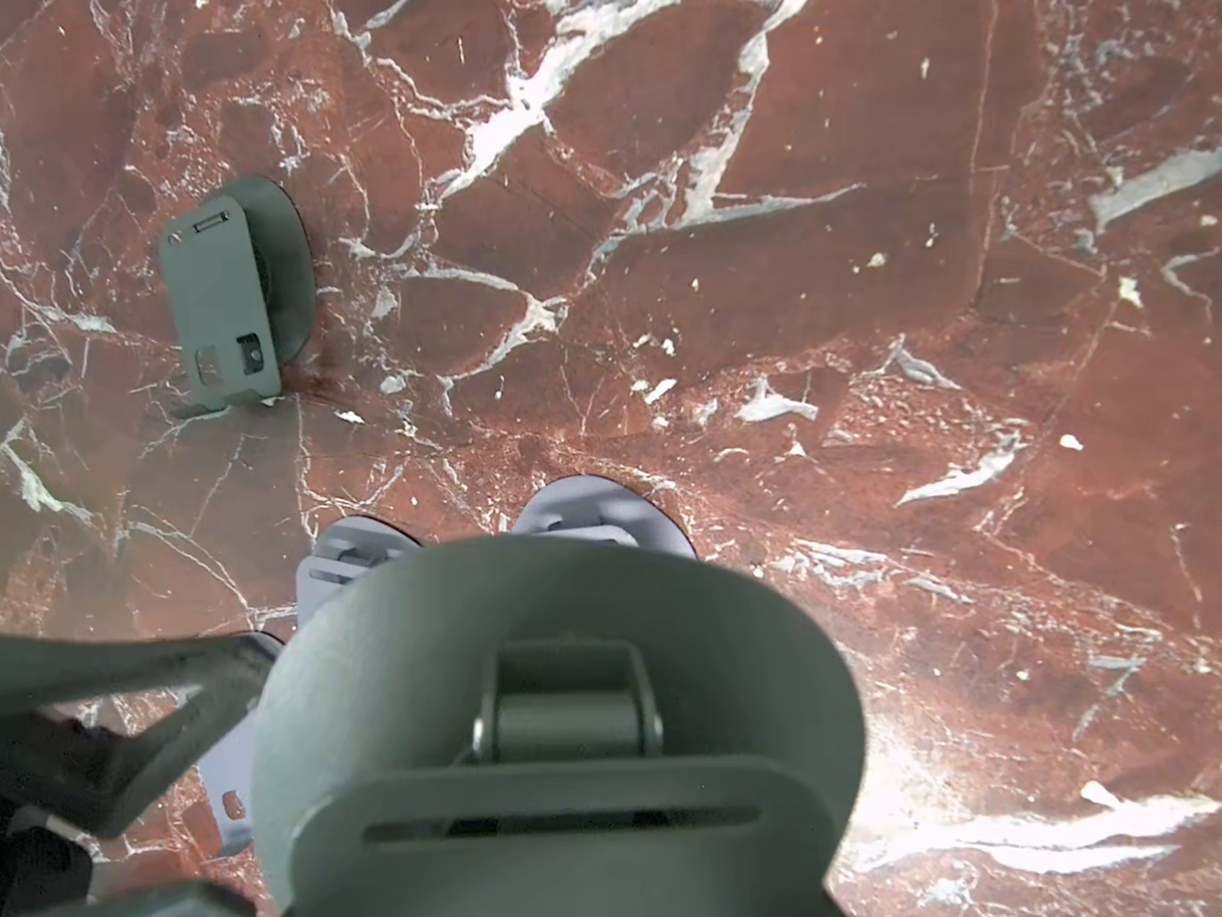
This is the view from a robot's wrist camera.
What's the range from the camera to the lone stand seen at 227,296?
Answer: The lone stand seen at 227,296 sits about 29.9 cm away.
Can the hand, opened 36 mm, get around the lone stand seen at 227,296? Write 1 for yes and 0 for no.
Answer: 0
